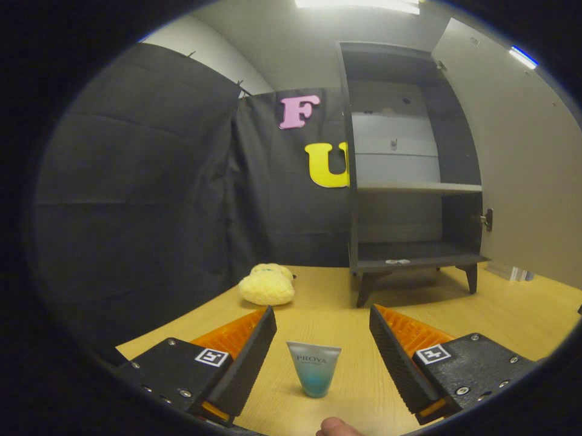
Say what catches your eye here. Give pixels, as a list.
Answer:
- single small tube (313, 367)
- wooden table (507, 315)

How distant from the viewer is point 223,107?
1.002 metres

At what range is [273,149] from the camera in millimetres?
1046

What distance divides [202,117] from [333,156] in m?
0.773

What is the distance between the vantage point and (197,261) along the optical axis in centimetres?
82.1

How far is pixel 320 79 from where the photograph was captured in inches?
74.42

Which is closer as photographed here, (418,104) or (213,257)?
(418,104)

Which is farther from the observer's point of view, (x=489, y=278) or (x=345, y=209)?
(x=345, y=209)

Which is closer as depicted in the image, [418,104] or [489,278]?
[489,278]

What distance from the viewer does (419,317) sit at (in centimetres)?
27.0

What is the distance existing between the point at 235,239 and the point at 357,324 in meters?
0.790

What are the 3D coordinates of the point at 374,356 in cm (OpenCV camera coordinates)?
(10.6, 22.6, 19.4)

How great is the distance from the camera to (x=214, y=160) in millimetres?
961

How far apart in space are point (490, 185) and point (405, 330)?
448mm

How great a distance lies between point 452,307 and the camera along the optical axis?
271 mm

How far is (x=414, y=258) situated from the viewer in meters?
0.355

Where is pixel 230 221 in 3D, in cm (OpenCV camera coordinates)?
(-31.4, 2.1, 98.6)

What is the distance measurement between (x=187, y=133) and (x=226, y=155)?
279 mm
